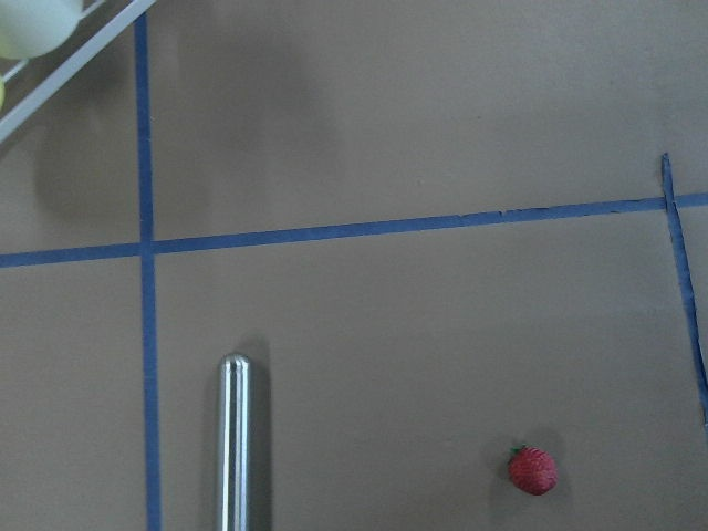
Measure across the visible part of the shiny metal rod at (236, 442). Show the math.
Actual size ≈ 2.1 cm
Edges: (218, 442), (249, 442)
Apparent size = 249 − 218 = 31 px
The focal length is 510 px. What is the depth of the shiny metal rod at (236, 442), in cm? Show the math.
Depth = focal length × actual size ÷ apparent size = 510 × 2.1 ÷ 31 = 34.5 cm
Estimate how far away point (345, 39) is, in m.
0.41
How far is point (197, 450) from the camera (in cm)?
35.7
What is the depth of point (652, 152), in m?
0.40
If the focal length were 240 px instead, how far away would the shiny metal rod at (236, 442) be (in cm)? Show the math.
Depth = focal length × actual size ÷ apparent size = 240 × 2.1 ÷ 31 = 16.3 cm
